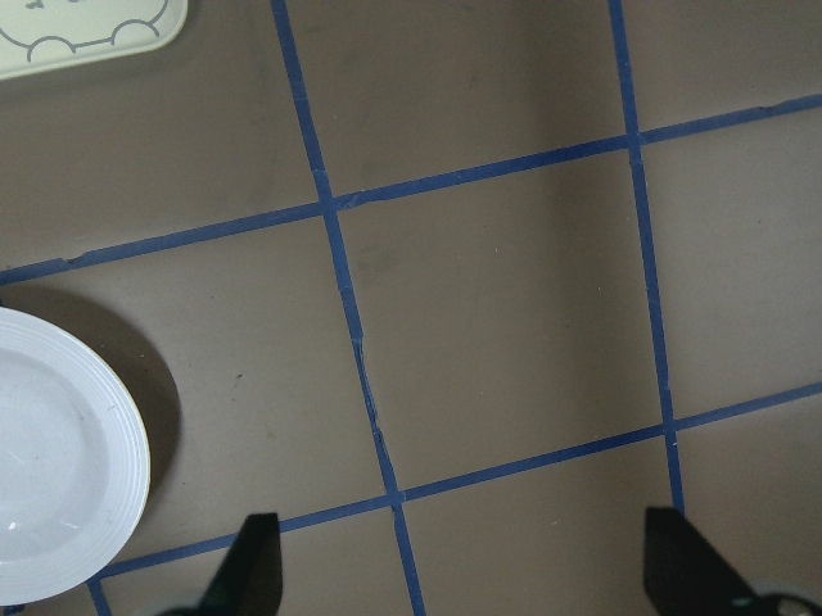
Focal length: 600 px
forward gap from the gripper tips along the approach axis to the plate at [72, 433] = 272 mm
